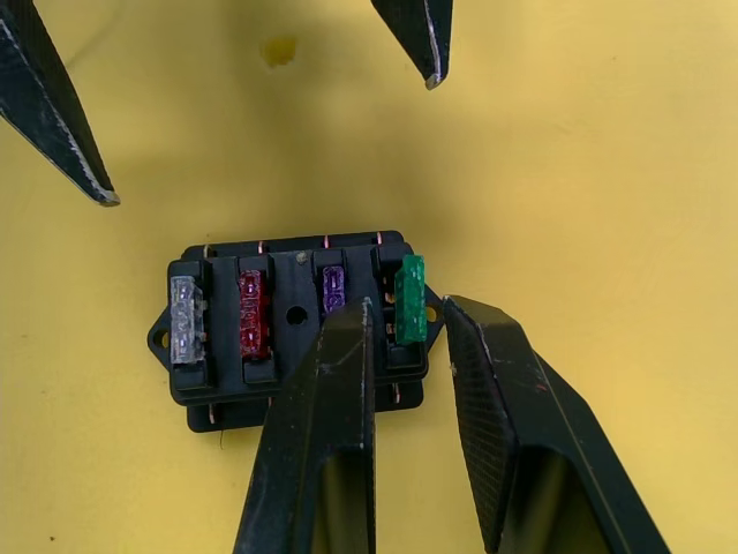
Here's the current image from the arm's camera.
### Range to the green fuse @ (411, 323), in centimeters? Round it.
10 cm.

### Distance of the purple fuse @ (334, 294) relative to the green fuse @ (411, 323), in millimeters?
19 mm.

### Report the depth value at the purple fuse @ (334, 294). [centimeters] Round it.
11 cm.

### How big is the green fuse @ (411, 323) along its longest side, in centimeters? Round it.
2 cm.

